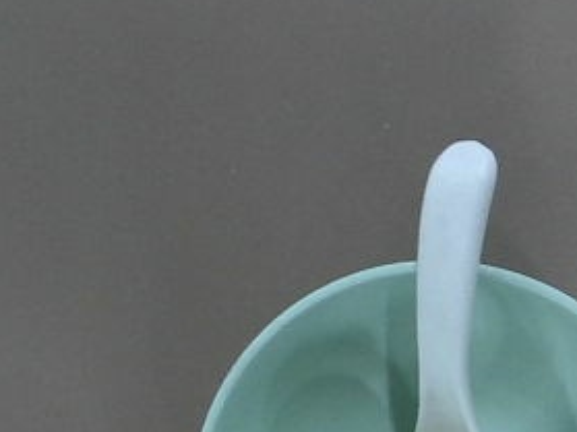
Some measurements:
Input: depth of the point at (x=319, y=377)
Report lengths in millimetres. A rough figure will do. Digits only.
Output: 290
Input: Find the distance between the point at (x=189, y=91) and the camera. Report lengths in millimetres. A rough figure will do. Digits only.
Output: 328
Input: How far off is the point at (x=48, y=337) from whoever took this picture (millimetres)? A rough figure will do. Digits only.
Output: 334
Input: For the log: distance between the point at (x=143, y=83) and the point at (x=48, y=337) (millimetres)? A rough figure will do. Digits only.
Output: 93
